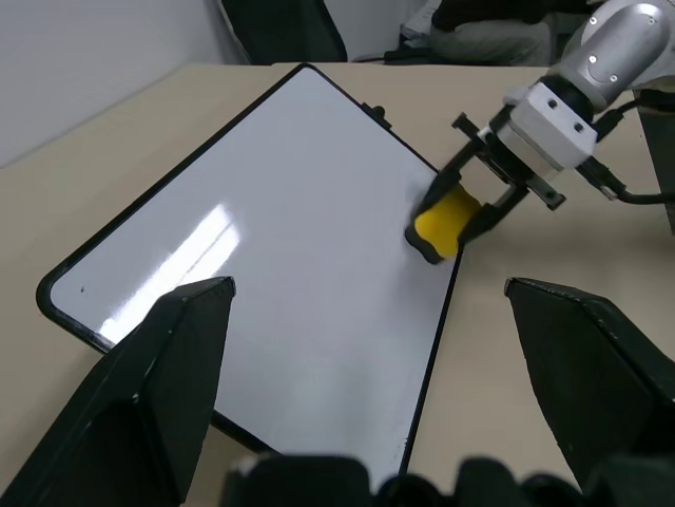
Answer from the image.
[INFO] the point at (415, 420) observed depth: 25.0 centimetres
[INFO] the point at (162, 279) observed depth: 19.7 centimetres
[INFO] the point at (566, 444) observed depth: 7.6 centimetres
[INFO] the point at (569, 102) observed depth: 24.8 centimetres
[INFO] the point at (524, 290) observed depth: 9.6 centimetres
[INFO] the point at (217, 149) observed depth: 24.4 centimetres
